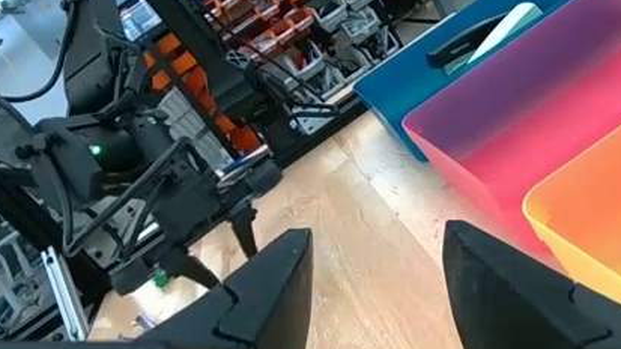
depth of the spot at (205, 199) ... 416 millimeters
depth of the spot at (545, 336) ... 64 millimeters
depth of the spot at (66, 47) ... 497 millimeters
depth of the spot at (69, 9) ... 508 millimeters
depth of the spot at (414, 265) ... 376 millimeters
depth of the spot at (308, 48) ... 2308 millimeters
the spot at (209, 140) distance from viewpoint ... 2838 millimeters
